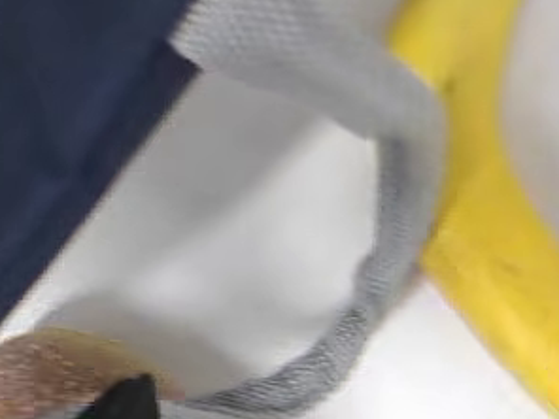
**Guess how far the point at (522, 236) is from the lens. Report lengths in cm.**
The distance from the camera to the point at (522, 236) is 26.3 centimeters.

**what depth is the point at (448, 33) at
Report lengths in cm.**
The camera is separated from the point at (448, 33) by 26.6 centimeters.

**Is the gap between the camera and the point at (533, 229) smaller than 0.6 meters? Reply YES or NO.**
YES

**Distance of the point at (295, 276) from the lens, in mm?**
The estimated depth of the point at (295, 276) from the camera is 304 millimeters.

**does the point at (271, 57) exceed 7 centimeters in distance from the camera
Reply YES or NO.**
YES

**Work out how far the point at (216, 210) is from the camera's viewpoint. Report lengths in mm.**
The point at (216, 210) appears at a camera distance of 309 millimeters.

